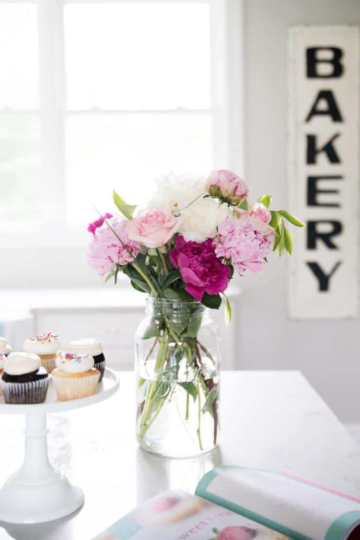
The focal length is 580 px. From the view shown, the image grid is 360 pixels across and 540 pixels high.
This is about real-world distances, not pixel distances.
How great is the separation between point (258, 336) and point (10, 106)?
1.76m

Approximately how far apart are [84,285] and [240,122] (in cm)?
115

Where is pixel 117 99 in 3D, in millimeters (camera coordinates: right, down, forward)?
(-330, -891, 3035)

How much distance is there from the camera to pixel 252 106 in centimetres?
286

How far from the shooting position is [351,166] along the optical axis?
2867mm

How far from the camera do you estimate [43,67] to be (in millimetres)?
2967

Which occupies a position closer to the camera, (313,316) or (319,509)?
(319,509)

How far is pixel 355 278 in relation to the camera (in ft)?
9.62

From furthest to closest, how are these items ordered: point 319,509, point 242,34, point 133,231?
point 242,34 → point 133,231 → point 319,509

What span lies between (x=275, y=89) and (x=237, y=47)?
0.27 meters

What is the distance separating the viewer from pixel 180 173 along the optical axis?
3.21 ft

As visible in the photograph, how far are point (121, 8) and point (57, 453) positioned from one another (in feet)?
8.40

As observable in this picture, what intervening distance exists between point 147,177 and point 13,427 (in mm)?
2048

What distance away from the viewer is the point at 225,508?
2.61ft

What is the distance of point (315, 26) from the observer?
280cm

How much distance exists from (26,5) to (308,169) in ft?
5.44

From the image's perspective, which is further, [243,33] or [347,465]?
[243,33]

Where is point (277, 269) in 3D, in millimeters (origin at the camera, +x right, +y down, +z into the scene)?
(492, -4, 2936)

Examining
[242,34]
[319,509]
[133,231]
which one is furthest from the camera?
[242,34]

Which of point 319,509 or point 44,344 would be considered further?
point 44,344

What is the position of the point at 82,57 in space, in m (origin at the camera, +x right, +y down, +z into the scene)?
(-0.51, -1.10, 3.00)

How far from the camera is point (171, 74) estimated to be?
9.96 feet

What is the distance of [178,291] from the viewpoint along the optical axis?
969mm
